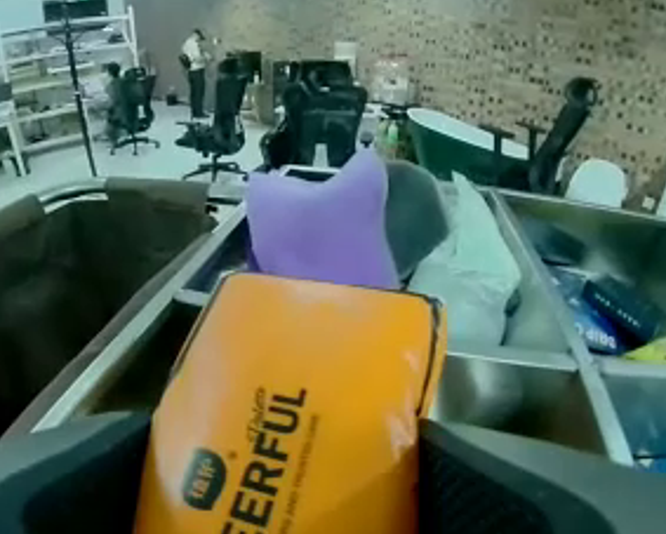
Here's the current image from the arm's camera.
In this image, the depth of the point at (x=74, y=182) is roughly 1.3 ft.
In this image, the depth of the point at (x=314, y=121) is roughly 6.8 ft.
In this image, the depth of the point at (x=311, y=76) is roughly 6.0 ft.
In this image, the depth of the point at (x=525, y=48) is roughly 8.8 ft.
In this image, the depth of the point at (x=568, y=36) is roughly 7.9 ft.
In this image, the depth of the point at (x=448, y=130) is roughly 9.3 ft.
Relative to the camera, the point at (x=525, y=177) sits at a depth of 7.1 ft.
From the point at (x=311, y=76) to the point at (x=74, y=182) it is 5.7 ft.
